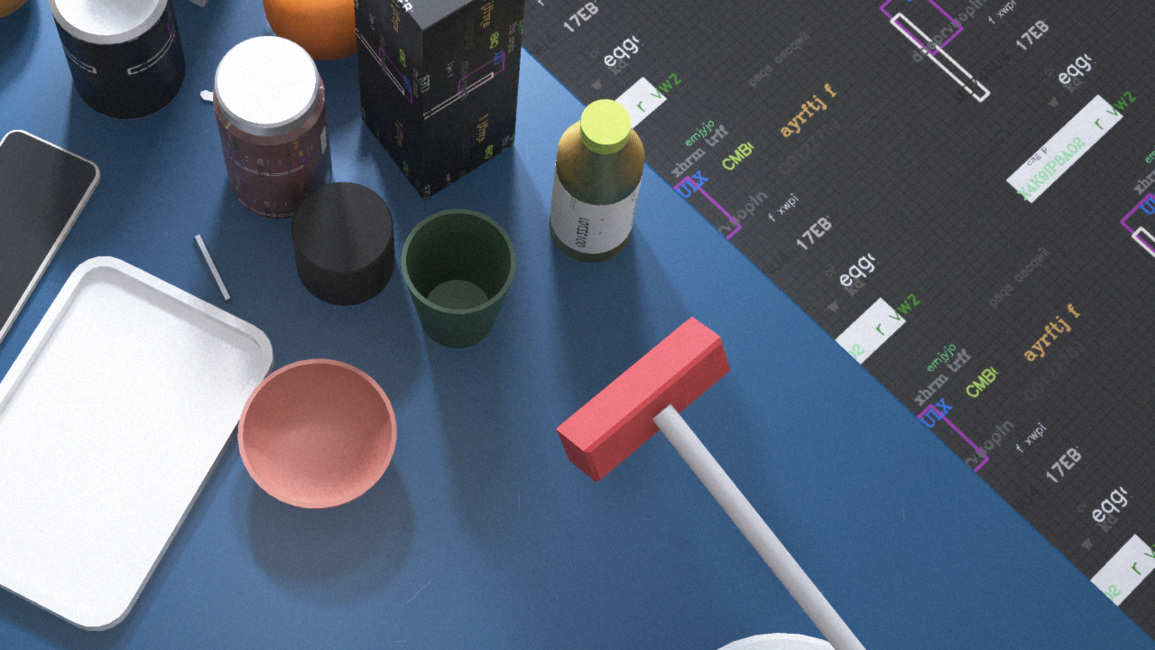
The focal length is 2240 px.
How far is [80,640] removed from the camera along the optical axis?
1345 millimetres

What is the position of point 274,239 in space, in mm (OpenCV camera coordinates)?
(-196, -55, 1450)

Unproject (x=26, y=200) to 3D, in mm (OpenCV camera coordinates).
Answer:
(-355, -80, 1441)

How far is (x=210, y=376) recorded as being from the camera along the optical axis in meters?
1.409

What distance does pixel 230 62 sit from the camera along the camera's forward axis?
1.347 metres

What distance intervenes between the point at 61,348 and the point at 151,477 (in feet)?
0.343

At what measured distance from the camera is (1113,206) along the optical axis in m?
2.483

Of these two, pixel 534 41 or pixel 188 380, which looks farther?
pixel 534 41

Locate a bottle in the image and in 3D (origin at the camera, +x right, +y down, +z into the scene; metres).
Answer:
[596, 183], at (0.012, -0.086, 1.355)

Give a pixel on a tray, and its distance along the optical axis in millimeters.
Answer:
[115, 435], 1391 millimeters

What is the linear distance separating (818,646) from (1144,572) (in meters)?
1.073

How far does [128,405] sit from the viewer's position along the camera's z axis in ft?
4.589

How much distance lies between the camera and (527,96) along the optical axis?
59.04 inches

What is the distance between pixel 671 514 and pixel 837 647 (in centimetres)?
32.0

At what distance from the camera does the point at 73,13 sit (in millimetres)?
1379

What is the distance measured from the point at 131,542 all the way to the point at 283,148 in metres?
0.258

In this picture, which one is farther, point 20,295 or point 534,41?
point 534,41

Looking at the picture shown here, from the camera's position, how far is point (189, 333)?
1419 millimetres

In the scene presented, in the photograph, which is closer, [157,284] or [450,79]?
[450,79]
